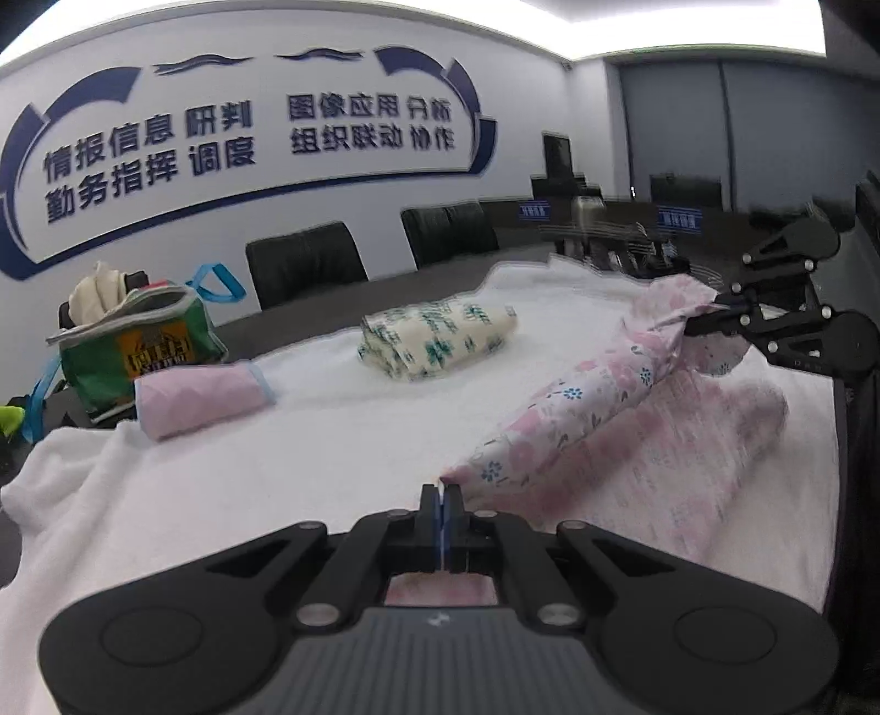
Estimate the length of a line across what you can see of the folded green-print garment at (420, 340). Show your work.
True size ≈ 21.2 cm
Endpoints: (358, 354), (517, 320)
Size in the image = √((517 - 358)² + (354 - 320)²) = 163 px
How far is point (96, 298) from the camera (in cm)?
117.3
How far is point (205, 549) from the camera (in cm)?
24.7
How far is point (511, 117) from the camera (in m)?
3.077
